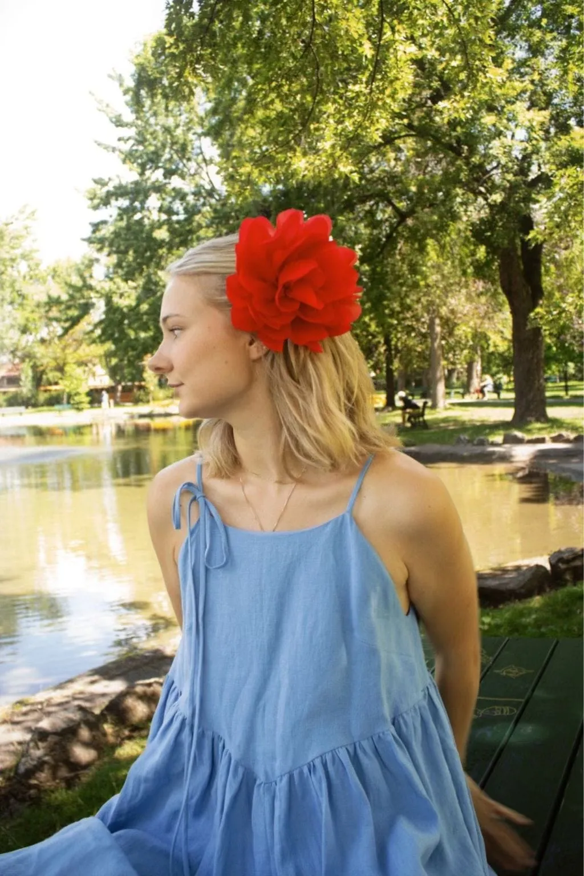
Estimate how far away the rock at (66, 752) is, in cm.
284.0
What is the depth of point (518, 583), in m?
4.250
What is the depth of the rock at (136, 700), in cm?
308.8
